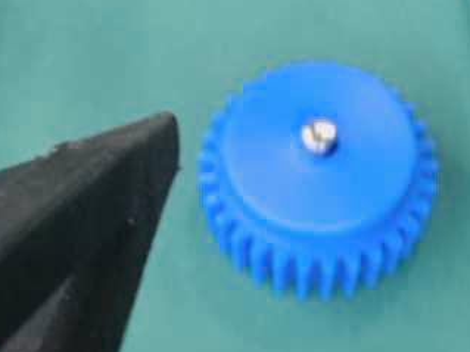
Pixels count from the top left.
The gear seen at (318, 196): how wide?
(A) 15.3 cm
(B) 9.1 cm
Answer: (B)
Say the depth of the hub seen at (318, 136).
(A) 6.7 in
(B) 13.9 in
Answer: (B)
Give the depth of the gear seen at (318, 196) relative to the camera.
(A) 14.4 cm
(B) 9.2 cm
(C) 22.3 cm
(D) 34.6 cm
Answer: (D)
